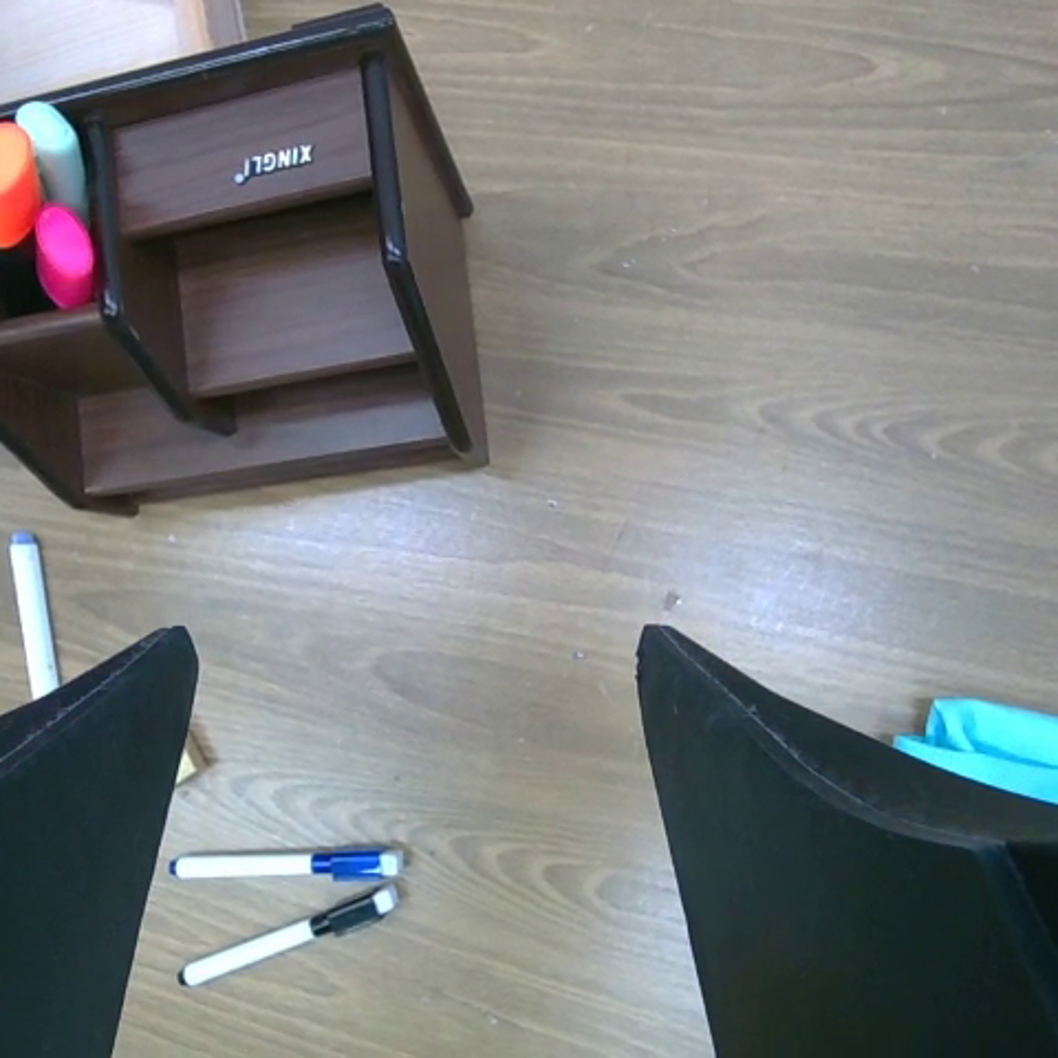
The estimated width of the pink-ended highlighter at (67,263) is 1.8 cm.
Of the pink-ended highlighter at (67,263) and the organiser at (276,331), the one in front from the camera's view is the pink-ended highlighter.
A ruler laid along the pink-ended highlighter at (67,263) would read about 3.4 cm.
